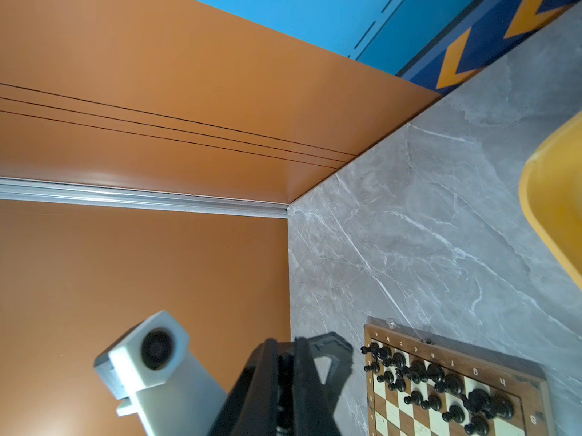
[INFO] more distant of the spot at pixel [551, 197] / the spot at pixel [414, 307]: The spot at pixel [414, 307]
[INFO] more distant of the spot at pixel [549, 128] / the spot at pixel [230, 315]: The spot at pixel [230, 315]
[INFO] more distant of the spot at pixel [284, 253] / the spot at pixel [369, 422]: The spot at pixel [284, 253]
[INFO] straight-line distance the spot at pixel [474, 382] to the spot at pixel [284, 253]: 65.0 centimeters
[INFO] camera range to the spot at pixel [474, 382]: 28.0 centimeters
[INFO] the spot at pixel [369, 422] to the spot at pixel [549, 128] dist: 45.6 centimeters
